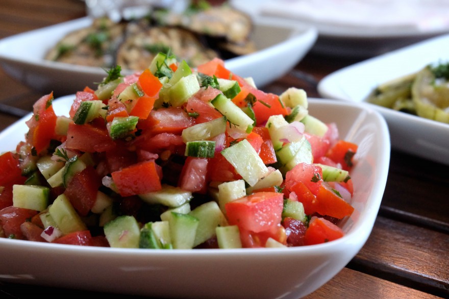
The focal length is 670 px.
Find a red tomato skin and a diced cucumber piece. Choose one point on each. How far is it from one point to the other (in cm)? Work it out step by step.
Red tomato skin: pixel (167, 121), depth ≈ 22.8 cm
Diced cucumber piece: pixel (168, 196), depth ≈ 21.7 cm
Offset in the image plane ≈ 2.5 cm
Depth offset = 22.8 − 21.7 = 1.1 cm
Straight-line distance = √(offset in the image plane² + depth offset²) = √(2.5² + 1.1²) = 2.7 cm
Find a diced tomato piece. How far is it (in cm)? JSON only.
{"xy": [42, 124], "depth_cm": 24.6}
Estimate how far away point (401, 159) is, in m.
0.325
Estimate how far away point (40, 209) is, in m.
0.229
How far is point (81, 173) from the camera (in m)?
0.227
